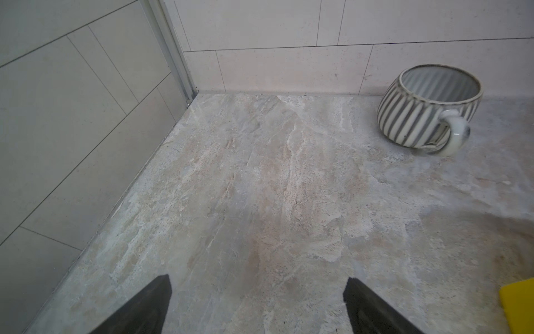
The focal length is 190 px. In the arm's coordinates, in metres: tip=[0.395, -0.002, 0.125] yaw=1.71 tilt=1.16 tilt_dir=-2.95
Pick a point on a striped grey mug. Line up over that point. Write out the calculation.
Striped grey mug: at (440, 115)
Going straight down, the gripper lands at: (273, 309)
Offset right in the image ≈ 0.204 m
Offset up in the image ≈ 0.162 m
Image right, in the arm's axes = (cos(yaw), sin(yaw)) = (cos(1.71), sin(1.71)) = (-0.139, 0.990)
Image up, in the arm's axes = (-sin(yaw), cos(yaw)) = (-0.990, -0.139)
Move = offset right · image right + offset up · image up = 0.204 · (-0.139, 0.990) + 0.162 · (-0.990, -0.139) = (-0.189, 0.179) m
Goal = tip + move = (0.395, -0.002) + (-0.189, 0.179) = (0.206, 0.177) m
Length of the move = √((-0.189)² + 0.179²) = 0.260 m
Lined up before moving (within 0.02 m)? 0.260 ≥ 0.02, so no
